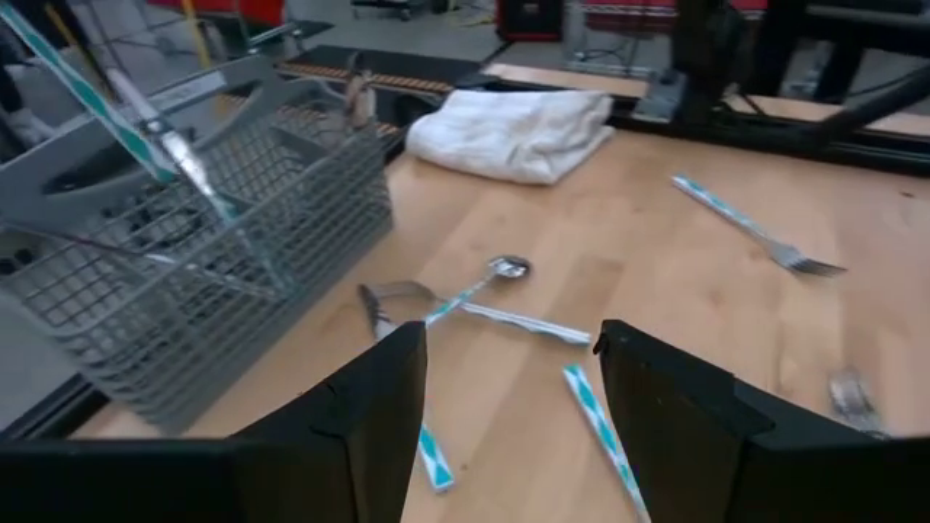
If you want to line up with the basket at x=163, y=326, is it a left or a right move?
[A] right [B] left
B
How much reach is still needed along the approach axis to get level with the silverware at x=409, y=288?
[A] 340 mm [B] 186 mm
A
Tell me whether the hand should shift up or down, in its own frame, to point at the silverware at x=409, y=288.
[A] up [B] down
B
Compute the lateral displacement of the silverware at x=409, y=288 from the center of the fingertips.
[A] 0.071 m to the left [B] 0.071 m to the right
A
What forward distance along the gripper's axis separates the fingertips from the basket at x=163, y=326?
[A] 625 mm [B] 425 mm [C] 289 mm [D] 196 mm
D
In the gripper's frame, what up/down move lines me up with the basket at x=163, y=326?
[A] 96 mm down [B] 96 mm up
A
